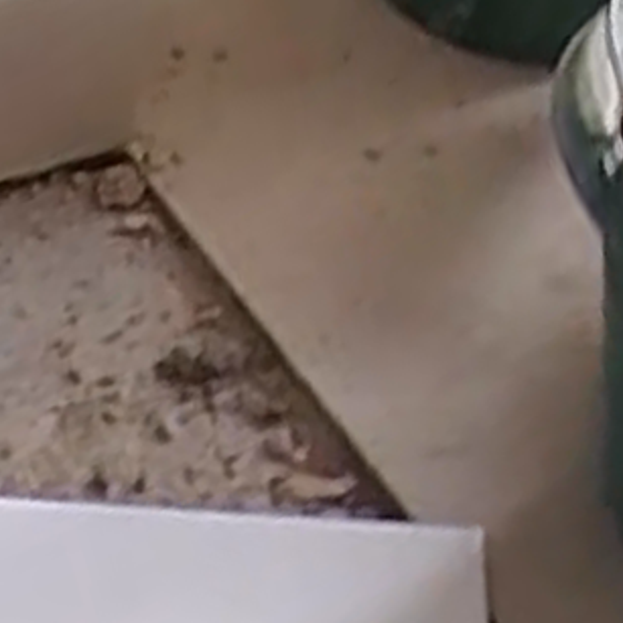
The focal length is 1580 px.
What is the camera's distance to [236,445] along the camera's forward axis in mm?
613

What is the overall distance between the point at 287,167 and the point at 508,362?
0.516ft

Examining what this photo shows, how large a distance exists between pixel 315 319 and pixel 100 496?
12.3 cm

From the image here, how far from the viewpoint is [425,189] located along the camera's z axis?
72.0cm

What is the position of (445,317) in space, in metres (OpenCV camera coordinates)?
(0.055, 0.002, 0.656)

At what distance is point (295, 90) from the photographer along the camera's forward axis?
77.1 cm

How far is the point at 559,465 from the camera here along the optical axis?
1.931 feet

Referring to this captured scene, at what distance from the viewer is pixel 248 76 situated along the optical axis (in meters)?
0.773

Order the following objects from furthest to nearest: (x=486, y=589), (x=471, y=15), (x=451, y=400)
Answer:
(x=471, y=15) → (x=451, y=400) → (x=486, y=589)

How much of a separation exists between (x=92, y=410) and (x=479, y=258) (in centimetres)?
18.2

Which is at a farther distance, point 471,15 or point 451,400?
point 471,15

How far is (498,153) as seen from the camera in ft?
2.455

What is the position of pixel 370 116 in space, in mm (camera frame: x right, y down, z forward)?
(28, -94, 762)

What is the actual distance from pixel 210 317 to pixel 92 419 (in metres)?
0.073

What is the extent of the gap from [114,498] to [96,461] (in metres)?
0.019

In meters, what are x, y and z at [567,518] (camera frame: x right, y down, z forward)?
(0.091, 0.074, 0.571)

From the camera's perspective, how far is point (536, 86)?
769 mm

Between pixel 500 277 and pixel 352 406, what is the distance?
101 millimetres

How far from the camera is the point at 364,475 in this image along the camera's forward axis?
0.596 metres

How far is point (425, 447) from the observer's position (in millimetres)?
603

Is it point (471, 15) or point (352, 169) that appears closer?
point (352, 169)

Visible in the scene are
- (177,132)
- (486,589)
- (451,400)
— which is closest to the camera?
(486,589)

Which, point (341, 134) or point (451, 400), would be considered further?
point (341, 134)
